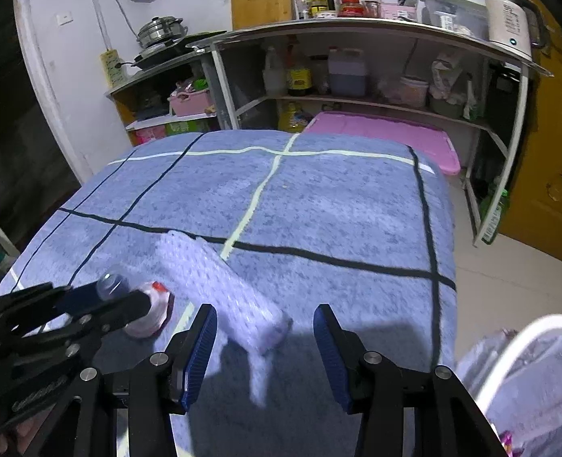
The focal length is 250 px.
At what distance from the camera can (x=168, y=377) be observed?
64 mm

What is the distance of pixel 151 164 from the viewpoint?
0.356m

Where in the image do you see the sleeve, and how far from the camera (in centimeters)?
[221,289], 13.0 centimeters

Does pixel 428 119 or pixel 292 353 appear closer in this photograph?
pixel 292 353

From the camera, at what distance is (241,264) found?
0.595ft

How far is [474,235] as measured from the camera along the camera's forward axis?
2.575ft

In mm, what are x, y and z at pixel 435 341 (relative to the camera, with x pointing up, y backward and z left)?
(-64, -116, -94)

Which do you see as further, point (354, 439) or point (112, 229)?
point (112, 229)

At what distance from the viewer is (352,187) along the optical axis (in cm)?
22.8

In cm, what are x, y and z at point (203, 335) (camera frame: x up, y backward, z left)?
(-4.3, -9.0, 3.1)

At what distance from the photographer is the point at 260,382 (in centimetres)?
11.5

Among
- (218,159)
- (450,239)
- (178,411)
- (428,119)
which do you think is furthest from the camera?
(428,119)

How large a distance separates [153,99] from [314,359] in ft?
4.419

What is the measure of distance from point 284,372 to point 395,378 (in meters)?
0.073

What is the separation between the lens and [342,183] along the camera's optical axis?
9.23 inches

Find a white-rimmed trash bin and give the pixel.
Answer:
[531, 386]

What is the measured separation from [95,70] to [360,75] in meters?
1.272

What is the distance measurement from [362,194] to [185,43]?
970 mm

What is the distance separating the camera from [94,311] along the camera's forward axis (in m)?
0.103
